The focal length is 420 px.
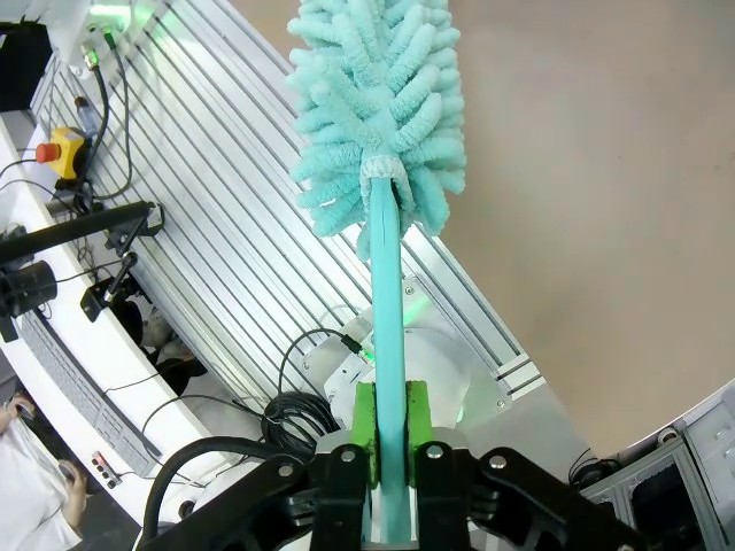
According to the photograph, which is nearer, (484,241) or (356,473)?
(356,473)

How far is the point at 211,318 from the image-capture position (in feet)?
2.179

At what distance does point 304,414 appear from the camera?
659mm

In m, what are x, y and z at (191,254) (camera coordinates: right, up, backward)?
(-0.285, 0.050, -0.633)

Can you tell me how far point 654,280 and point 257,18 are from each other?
1.501 ft

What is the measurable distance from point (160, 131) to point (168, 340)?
0.381 meters

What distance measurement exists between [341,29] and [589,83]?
0.883 feet

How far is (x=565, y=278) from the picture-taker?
348 mm

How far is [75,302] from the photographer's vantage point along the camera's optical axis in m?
0.623

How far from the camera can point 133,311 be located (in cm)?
66.3

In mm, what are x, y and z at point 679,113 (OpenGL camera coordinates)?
(275, 151, -265)

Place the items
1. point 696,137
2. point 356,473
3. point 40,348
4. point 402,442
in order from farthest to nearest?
1. point 40,348
2. point 696,137
3. point 402,442
4. point 356,473

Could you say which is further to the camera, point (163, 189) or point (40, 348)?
point (40, 348)

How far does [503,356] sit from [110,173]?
0.722 metres

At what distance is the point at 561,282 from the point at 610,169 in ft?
0.371

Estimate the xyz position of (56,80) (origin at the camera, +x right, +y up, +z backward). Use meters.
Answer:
(-0.635, 0.420, -0.603)

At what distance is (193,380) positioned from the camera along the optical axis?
2.365 ft

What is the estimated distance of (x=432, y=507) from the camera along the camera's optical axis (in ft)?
0.274

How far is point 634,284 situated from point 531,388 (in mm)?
262

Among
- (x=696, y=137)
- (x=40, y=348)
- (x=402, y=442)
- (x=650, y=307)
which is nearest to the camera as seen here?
(x=402, y=442)

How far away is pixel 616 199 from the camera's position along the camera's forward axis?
12.25 inches

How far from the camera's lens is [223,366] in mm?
695
